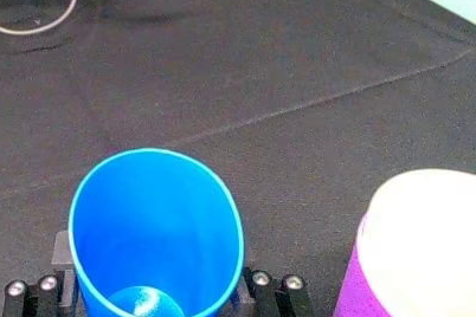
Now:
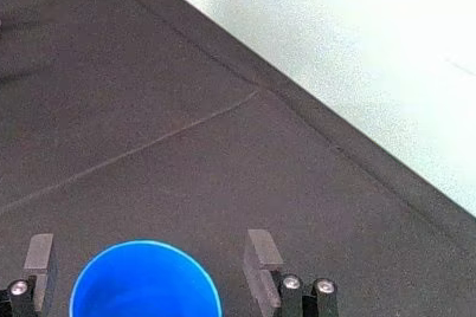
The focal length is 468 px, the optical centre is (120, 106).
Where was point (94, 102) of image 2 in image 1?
[264, 47]
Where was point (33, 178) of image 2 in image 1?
[203, 115]
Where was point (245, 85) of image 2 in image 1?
[450, 44]
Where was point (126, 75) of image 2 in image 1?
[298, 23]
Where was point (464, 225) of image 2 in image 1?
out of view
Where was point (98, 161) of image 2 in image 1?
[279, 105]
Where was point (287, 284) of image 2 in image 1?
on the gripper
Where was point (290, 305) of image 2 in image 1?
on the gripper
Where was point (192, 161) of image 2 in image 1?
[397, 116]
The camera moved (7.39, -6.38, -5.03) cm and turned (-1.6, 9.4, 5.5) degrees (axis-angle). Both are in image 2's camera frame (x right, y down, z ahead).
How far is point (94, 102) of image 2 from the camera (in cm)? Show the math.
In image 1: (264, 47)
Lens distortion: small
Without the rotation = (264, 47) rotated by (1.6, -9.4, -5.5) degrees = (177, 26)
Disparity in x = 177 − 94 = 83 px
Pixels from centre = 177 − 120 = 57 px
Depth = (focal length × move right − pixels from centre × move ahead) ÷ disparity = (468 × 7.39 − 57 × (-5.03)) ÷ 83 = (3458.52 − (-286.71)) ÷ 83 = 3745.23 ÷ 83 = 45.1 cm
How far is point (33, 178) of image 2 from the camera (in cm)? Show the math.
In image 1: (203, 115)
Lens distortion: small
Without the rotation = (203, 115) rotated by (1.6, -9.4, -5.5) degrees = (125, 98)
Disparity in x = 125 − 33 = 92 px
Pixels from centre = 125 − 120 = 5 px
Depth = (focal length × move right − pixels from centre × move ahead) ÷ disparity = (468 × 7.39 − 5 × (-5.03)) ÷ 92 = (3458.52 − (-25.15)) ÷ 92 = 3483.67 ÷ 92 = 37.9 cm
